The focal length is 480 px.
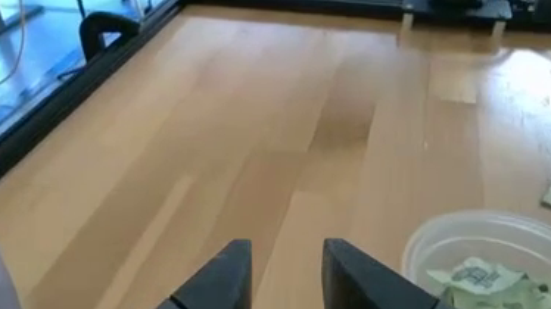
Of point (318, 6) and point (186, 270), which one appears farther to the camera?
point (318, 6)

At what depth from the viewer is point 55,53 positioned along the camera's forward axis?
2.66 m

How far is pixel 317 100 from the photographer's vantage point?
48.9 centimetres

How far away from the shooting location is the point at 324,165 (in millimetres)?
403

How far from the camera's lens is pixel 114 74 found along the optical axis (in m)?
0.54

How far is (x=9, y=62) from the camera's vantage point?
2571mm

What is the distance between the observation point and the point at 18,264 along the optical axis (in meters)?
0.31

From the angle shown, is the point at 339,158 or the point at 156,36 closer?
the point at 339,158

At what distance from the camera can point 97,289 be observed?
0.29 meters

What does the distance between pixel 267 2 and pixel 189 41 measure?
146 millimetres

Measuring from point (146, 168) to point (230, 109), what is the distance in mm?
116

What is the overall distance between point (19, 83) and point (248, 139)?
237.3cm

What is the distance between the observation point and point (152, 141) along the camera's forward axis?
16.82 inches

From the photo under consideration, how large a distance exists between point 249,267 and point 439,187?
0.32m

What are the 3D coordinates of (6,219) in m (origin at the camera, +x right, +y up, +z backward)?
(-0.204, -0.049, -0.341)

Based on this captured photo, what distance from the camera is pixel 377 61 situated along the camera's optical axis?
0.56 meters

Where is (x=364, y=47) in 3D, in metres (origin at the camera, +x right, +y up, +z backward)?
(0.105, 0.127, -0.589)

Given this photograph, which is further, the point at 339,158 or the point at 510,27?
the point at 510,27

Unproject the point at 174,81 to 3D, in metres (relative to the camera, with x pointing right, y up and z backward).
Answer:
(-0.112, 0.080, -0.519)

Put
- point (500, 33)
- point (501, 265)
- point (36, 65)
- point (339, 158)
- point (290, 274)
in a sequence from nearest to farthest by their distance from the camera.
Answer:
1. point (501, 265)
2. point (290, 274)
3. point (339, 158)
4. point (500, 33)
5. point (36, 65)

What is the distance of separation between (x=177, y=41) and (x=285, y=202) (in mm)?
329

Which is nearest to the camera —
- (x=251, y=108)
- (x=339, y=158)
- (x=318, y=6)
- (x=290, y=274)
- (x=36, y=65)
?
(x=290, y=274)

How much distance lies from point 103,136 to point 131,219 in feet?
0.40
